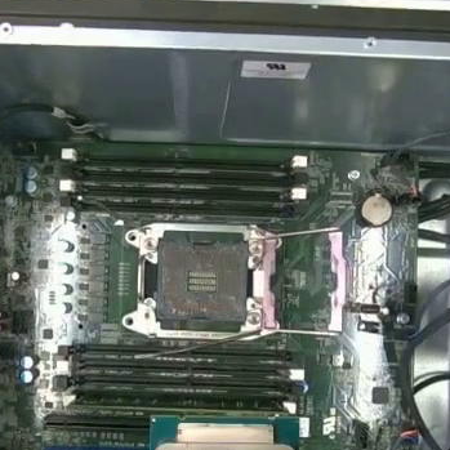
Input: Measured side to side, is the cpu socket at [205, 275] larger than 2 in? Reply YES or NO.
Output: YES
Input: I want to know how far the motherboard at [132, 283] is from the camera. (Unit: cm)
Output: Around 34.1 cm.
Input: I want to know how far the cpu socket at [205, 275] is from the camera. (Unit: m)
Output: 0.339 m, roughly.
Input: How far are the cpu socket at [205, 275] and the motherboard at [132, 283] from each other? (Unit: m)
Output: Somewhere around 0.049 m.
